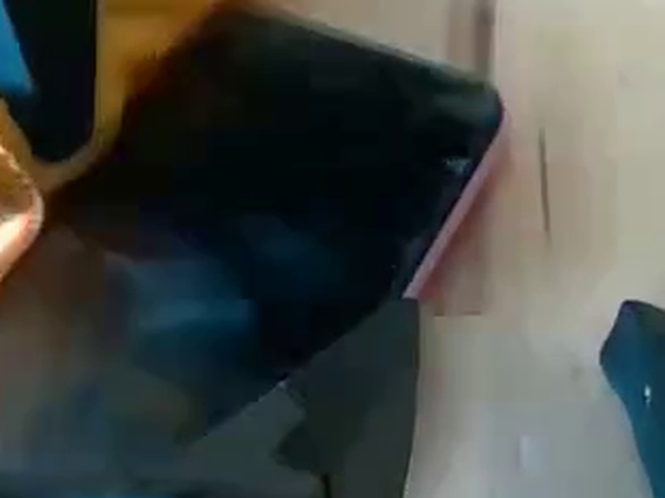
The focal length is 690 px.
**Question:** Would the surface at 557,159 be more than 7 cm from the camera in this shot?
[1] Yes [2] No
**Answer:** [1]

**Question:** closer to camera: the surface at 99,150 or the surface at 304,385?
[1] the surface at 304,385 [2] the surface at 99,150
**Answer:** [1]

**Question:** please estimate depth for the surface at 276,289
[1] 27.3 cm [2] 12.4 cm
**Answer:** [2]

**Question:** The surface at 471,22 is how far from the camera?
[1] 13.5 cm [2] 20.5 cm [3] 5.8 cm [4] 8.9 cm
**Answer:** [1]

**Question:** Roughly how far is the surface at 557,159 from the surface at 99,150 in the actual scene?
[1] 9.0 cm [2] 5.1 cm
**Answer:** [1]

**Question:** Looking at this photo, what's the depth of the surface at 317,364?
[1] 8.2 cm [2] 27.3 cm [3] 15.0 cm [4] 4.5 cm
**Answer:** [1]

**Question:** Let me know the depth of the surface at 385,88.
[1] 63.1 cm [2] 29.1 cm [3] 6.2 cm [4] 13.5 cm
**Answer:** [4]

